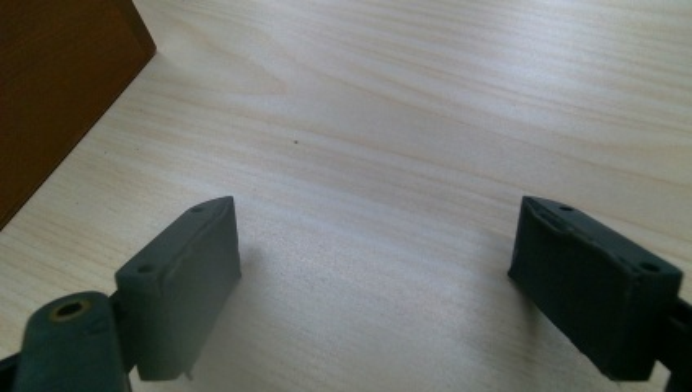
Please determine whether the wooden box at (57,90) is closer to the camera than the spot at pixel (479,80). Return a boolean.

true

